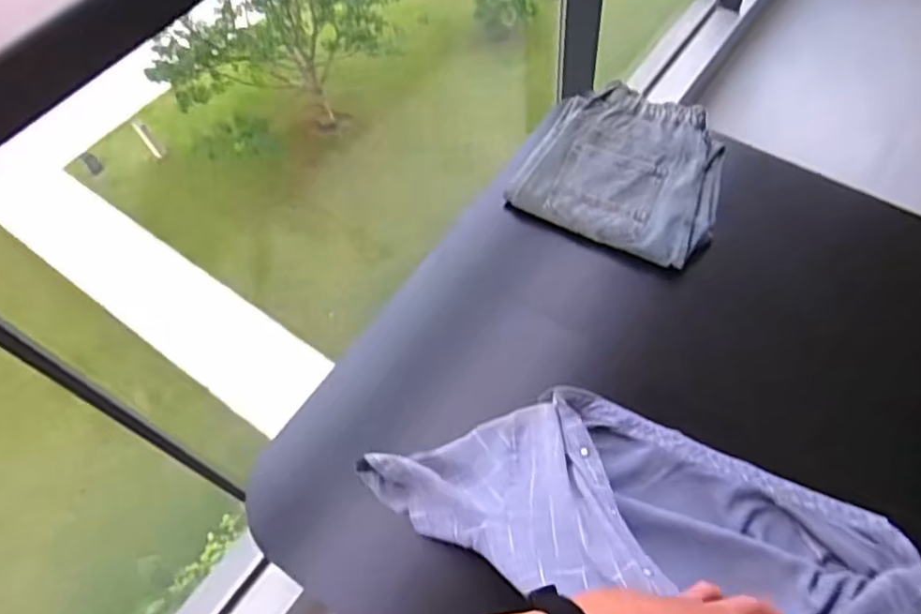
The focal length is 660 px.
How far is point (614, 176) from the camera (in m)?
0.983
